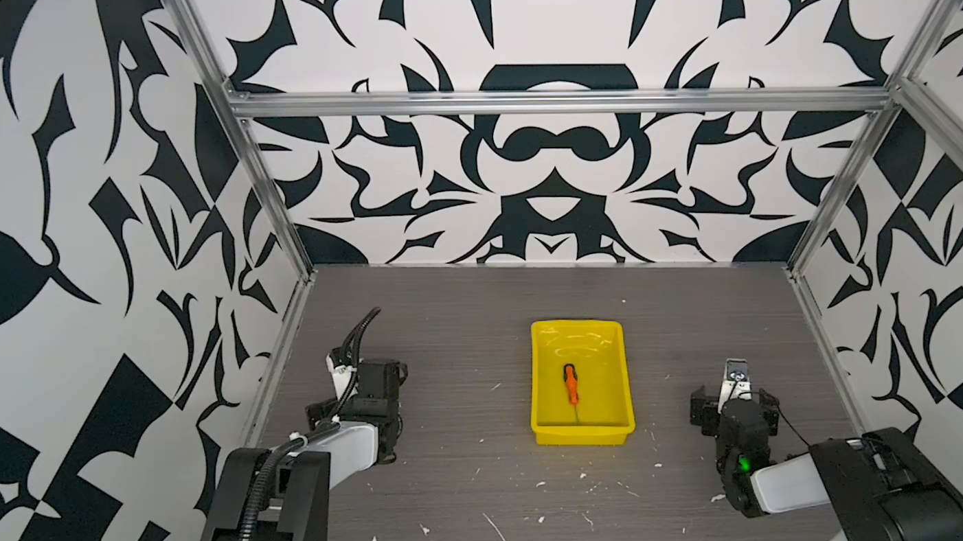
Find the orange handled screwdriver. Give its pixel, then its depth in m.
(569, 370), 1.023 m
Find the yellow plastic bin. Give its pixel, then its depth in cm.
(597, 349), 108.1 cm
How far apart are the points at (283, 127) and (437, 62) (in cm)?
33.5
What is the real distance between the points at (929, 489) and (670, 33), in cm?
76.4
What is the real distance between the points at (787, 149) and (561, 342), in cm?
60.1
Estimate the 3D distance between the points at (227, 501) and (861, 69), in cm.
115.7
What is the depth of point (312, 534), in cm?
47.8
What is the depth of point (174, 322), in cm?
84.1
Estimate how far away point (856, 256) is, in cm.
106.9
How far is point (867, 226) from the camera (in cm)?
104.2
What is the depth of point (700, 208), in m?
1.145
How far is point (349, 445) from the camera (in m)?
0.614
